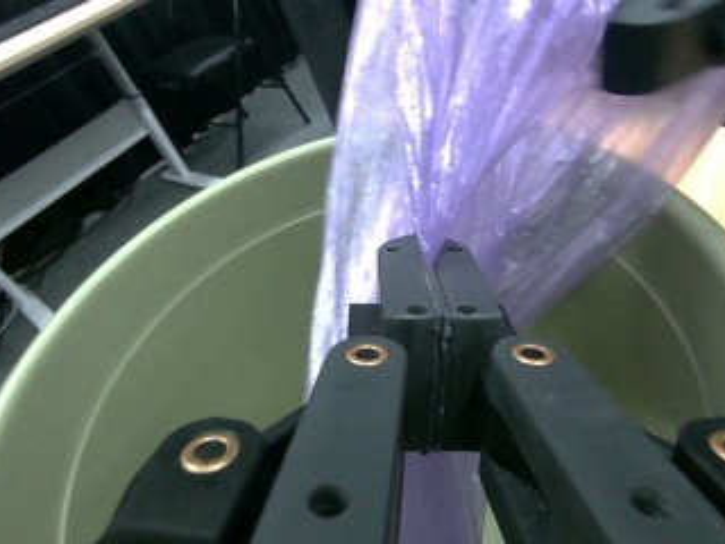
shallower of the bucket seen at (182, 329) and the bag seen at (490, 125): the bag
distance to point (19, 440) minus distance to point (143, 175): -79.1 inches
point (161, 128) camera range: 82.1 inches
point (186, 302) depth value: 8.3 inches
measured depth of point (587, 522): 1.8 inches
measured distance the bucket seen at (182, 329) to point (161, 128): 83.5 inches
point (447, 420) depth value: 3.5 inches
